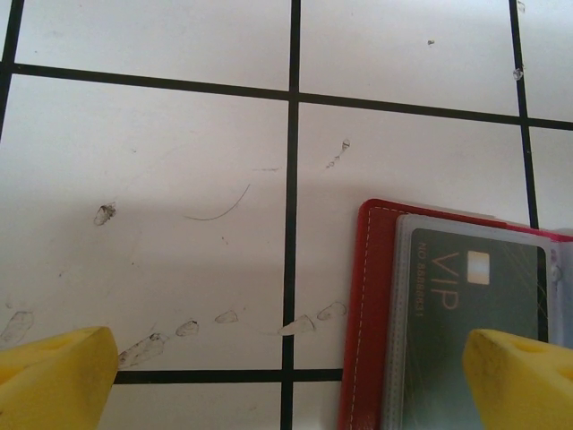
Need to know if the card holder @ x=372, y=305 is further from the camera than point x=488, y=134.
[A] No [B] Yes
A
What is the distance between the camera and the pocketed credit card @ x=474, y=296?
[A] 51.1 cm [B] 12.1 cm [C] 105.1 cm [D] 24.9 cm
B
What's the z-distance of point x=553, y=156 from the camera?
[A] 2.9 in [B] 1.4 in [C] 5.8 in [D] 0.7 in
C
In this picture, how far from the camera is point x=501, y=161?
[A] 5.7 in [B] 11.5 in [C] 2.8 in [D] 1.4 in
A
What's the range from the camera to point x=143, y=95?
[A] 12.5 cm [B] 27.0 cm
A
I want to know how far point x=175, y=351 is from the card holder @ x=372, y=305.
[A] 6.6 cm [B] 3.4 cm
A
